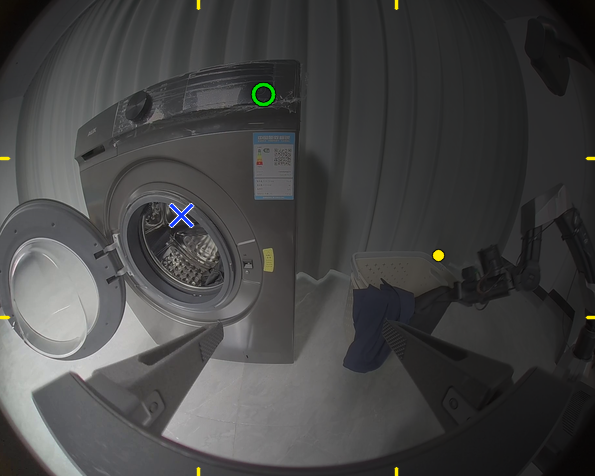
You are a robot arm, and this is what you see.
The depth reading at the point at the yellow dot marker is 107.0 cm.
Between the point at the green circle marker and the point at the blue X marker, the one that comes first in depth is the point at the green circle marker.
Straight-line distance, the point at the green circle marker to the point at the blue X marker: 57.6 cm.
